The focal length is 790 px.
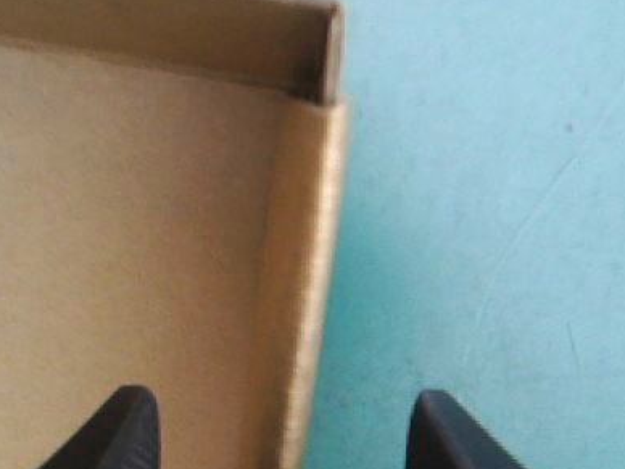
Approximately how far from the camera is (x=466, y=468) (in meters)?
0.10

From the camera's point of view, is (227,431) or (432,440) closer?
(432,440)

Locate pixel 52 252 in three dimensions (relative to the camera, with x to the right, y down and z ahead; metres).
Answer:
(-0.068, 0.005, 0.204)

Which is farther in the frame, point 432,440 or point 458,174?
point 458,174

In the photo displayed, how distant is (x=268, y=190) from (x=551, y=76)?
0.08m

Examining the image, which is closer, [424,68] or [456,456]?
[456,456]

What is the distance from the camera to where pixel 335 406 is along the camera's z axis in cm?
21.6

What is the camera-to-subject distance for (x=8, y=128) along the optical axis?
0.20 m

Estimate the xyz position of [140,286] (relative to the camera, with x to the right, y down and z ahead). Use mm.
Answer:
(-45, 13, 206)

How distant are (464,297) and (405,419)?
3.7cm

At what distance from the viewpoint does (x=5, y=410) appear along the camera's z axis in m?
0.21

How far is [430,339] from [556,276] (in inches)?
1.44

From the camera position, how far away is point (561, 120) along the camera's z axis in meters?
0.21

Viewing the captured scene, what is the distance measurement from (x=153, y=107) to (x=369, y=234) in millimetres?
65

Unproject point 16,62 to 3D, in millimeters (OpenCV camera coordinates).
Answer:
(-74, -43, 198)

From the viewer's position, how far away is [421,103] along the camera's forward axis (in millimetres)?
205

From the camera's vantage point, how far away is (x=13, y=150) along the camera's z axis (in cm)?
20.0

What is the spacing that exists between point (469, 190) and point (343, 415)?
0.07m

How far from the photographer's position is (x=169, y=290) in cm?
20.6

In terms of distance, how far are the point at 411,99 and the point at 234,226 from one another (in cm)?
5.6

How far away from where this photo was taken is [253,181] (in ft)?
0.67
